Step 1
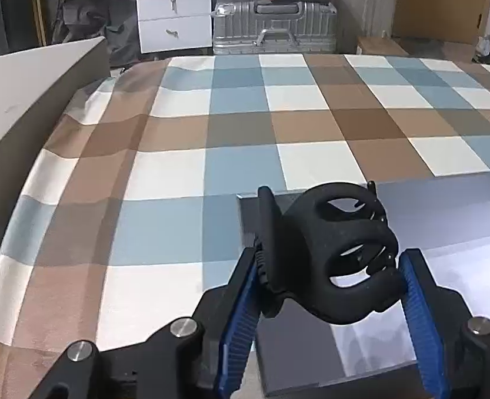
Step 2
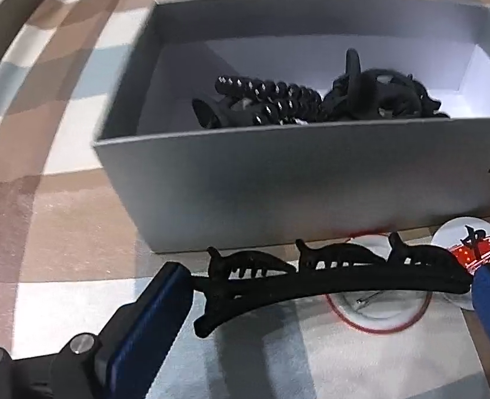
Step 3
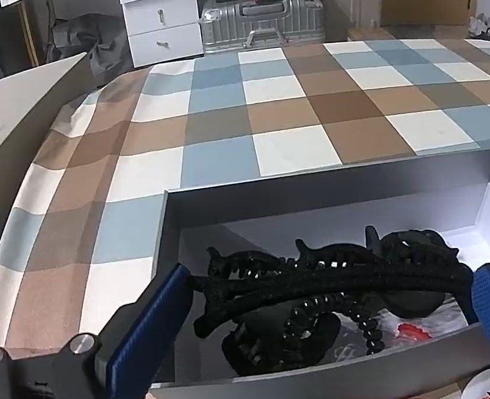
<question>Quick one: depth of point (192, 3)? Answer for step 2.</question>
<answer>It's 15.6 centimeters away.</answer>
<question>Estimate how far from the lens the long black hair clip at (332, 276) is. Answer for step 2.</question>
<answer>Roughly 11.2 centimeters.</answer>
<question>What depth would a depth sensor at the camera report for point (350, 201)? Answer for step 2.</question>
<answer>Looks like 12.5 centimeters.</answer>
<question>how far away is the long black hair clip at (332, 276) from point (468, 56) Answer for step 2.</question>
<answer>Just about 16.2 centimeters.</answer>
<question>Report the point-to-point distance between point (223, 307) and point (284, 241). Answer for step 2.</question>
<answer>The distance is about 4.4 centimeters.</answer>
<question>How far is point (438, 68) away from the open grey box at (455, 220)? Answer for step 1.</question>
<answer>That's roughly 38.6 centimeters.</answer>
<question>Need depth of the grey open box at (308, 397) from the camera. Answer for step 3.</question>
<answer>I'd estimate 11.2 centimeters.</answer>
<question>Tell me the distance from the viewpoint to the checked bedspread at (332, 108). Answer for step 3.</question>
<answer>Depth: 34.7 centimeters.</answer>
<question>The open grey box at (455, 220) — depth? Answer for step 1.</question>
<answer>Its depth is about 19.7 centimeters.</answer>
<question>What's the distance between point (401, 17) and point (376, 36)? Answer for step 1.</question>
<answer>Somewhere around 60.9 centimeters.</answer>
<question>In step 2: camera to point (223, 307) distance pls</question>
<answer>Somewhere near 11.3 centimeters.</answer>
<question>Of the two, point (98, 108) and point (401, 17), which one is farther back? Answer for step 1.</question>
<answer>I think point (401, 17).</answer>
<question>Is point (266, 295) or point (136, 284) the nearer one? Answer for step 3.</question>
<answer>Point (266, 295), it seems.</answer>
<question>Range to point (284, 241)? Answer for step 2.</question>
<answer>Its depth is about 14.5 centimeters.</answer>
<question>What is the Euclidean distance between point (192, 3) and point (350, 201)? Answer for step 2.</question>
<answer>Straight line: 11.8 centimeters.</answer>
